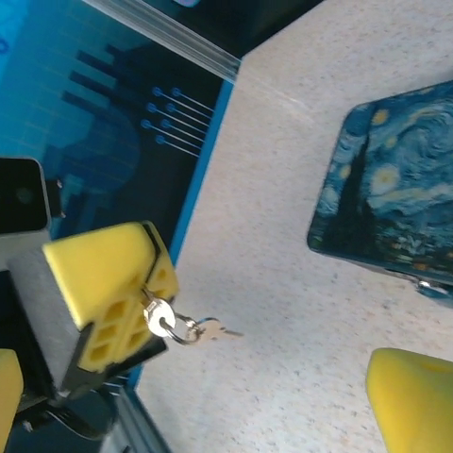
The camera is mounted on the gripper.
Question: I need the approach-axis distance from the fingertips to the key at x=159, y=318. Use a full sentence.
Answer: Along the gripper's pointing direction, the key at x=159, y=318 lies ahead of the fingertips by 4.8 cm.

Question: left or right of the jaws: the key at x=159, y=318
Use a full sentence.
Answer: To grasp the key at x=159, y=318, the jaws have to slide left.

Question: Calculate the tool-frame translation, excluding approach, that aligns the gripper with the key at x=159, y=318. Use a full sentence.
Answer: The alignment correction needed for the key at x=159, y=318 in the gripper's own frame is 1.2 cm left and 2.4 cm down.

